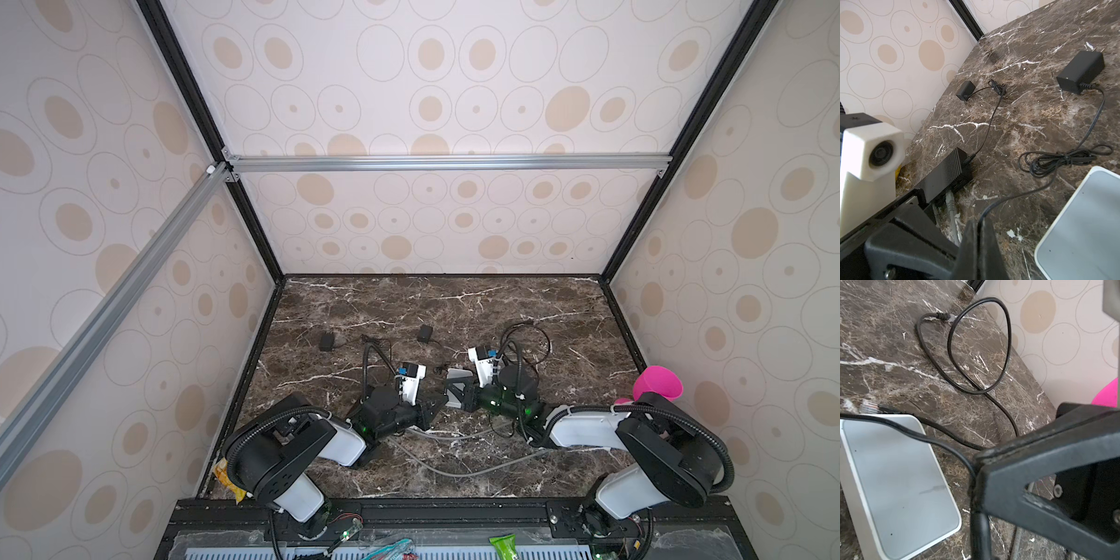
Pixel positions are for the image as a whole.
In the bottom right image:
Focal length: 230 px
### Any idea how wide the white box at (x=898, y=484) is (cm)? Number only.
7.2

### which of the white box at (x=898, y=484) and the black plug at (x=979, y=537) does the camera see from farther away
white box

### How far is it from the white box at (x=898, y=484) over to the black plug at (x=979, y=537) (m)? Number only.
0.096

